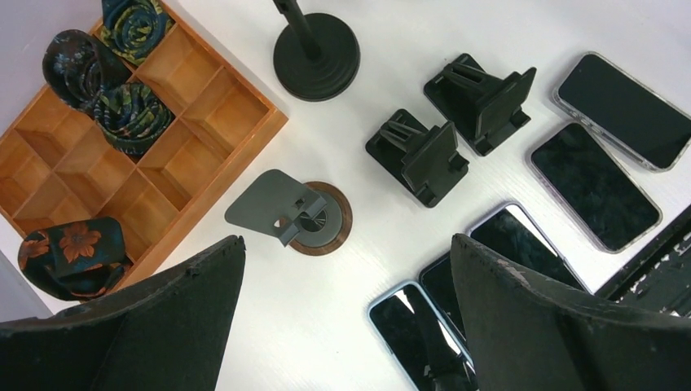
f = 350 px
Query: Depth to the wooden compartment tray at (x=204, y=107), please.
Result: 44.9cm
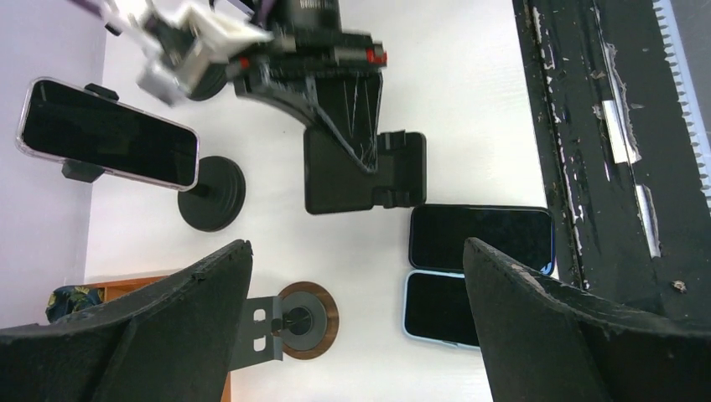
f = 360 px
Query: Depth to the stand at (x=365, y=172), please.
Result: 30.2cm
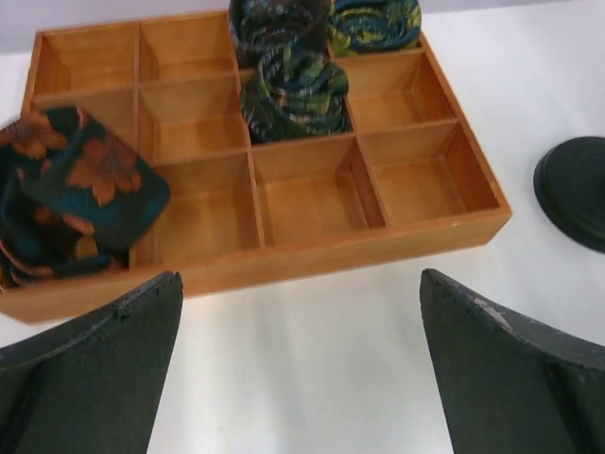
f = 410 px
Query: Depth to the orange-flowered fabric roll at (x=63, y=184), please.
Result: 21.5cm
